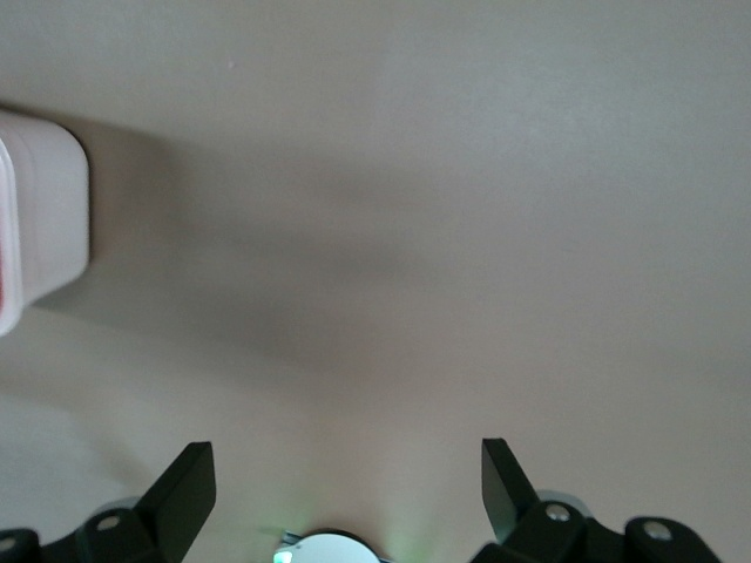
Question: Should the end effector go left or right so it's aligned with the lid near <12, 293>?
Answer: Easy: left.

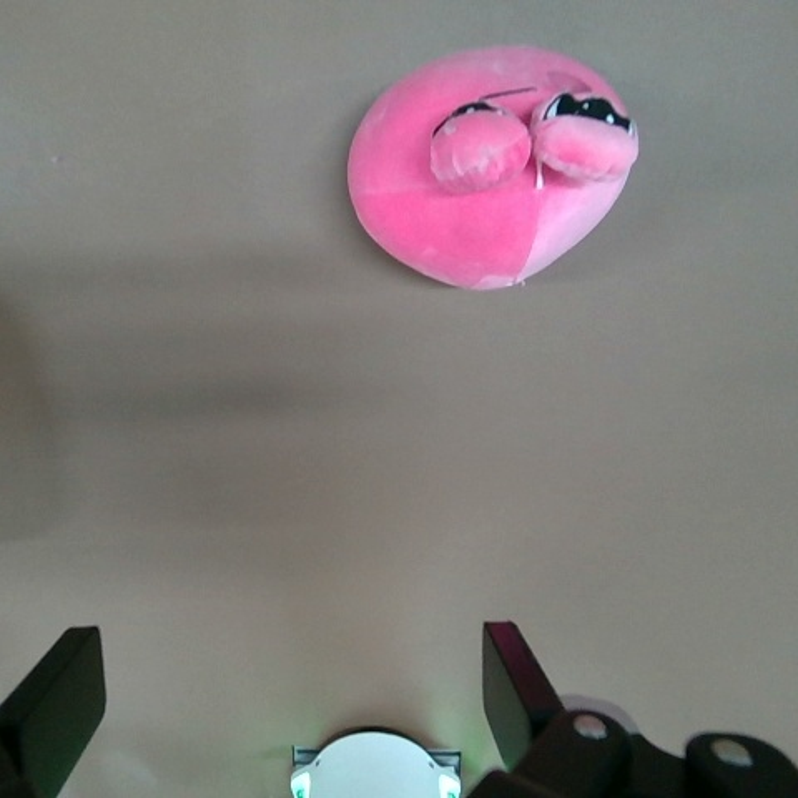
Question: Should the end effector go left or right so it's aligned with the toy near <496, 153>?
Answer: Easy: right.

